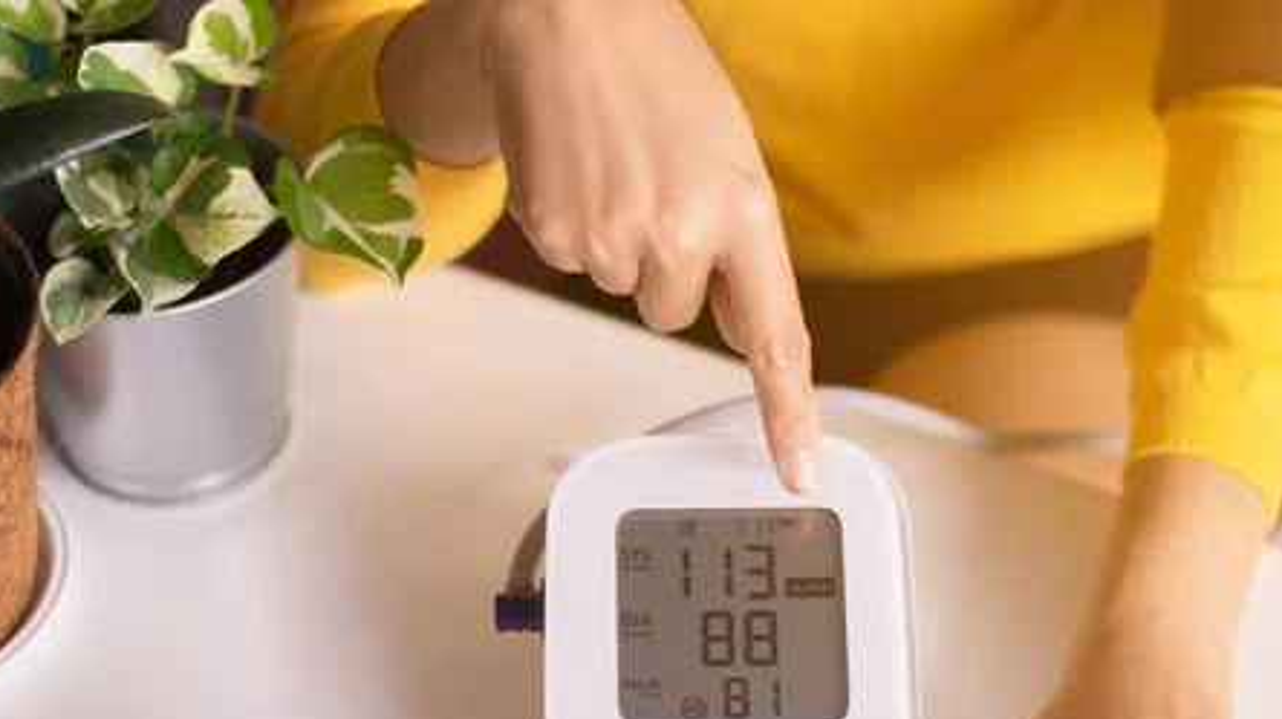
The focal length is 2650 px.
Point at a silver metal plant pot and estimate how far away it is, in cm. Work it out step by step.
Location: (183, 379)
Opposite edges: (85, 477), (295, 267)
Size in the image = sqrt((295 - 85)^2 + (477 - 267)^2) = 297 px
Physical size ≈ 9.6 cm
Depth = focal length * physical size / size in the image = 2650 * 9.6 / 297 = 85.7 cm
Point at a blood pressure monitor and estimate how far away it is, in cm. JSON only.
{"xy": [729, 685], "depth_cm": 81.1}
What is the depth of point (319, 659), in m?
0.853
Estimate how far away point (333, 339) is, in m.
0.942
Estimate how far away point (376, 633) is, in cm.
86.0
